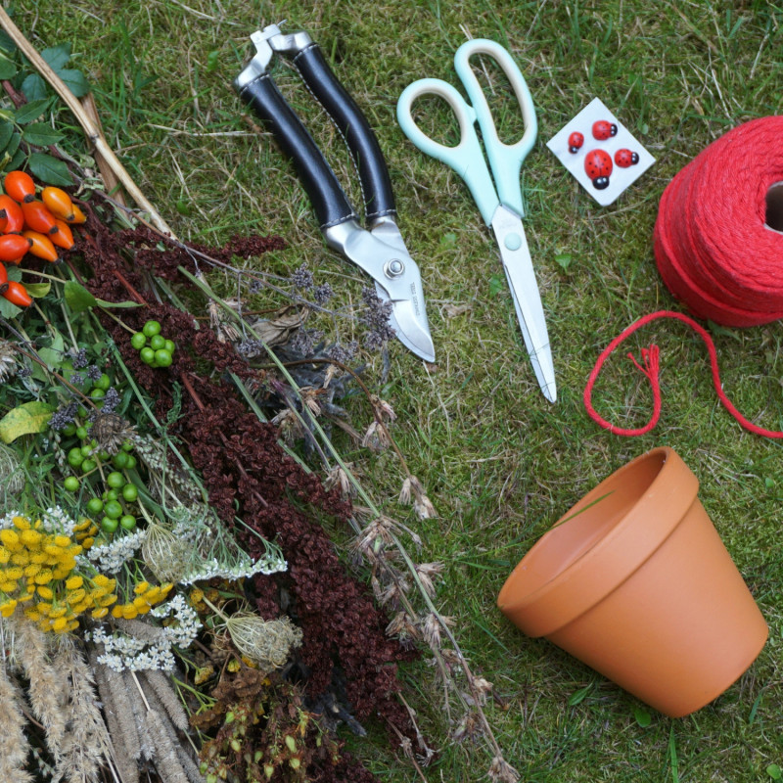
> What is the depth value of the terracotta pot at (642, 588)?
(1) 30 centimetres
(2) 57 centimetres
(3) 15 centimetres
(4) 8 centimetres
2
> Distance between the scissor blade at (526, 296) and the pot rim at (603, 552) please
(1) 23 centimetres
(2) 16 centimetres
2
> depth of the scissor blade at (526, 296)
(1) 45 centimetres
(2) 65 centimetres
2
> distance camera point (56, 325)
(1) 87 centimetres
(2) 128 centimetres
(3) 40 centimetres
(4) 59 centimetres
4
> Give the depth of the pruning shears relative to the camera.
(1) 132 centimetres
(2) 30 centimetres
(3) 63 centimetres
3
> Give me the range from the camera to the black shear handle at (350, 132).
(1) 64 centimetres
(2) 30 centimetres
1
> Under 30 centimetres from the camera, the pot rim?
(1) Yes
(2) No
2
